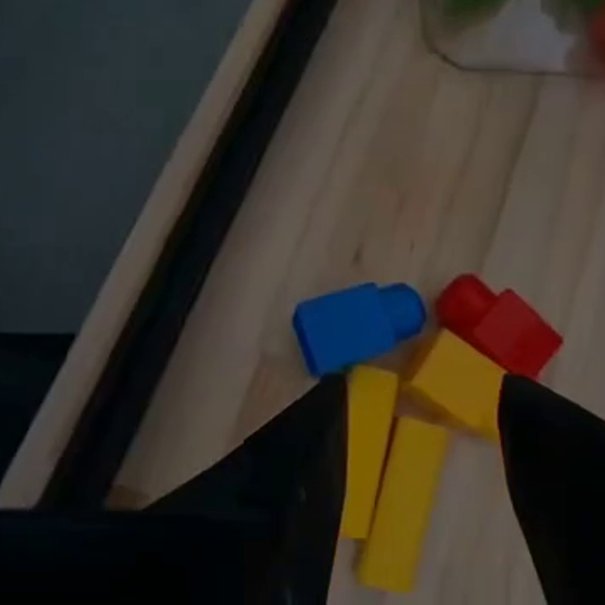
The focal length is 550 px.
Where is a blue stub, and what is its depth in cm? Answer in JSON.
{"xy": [357, 323], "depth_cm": 24.3}
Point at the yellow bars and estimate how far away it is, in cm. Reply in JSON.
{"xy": [395, 479], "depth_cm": 24.8}
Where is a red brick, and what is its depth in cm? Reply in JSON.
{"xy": [501, 323], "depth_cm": 25.8}
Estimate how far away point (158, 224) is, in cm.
25.3
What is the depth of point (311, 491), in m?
0.070
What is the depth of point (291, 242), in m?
0.278
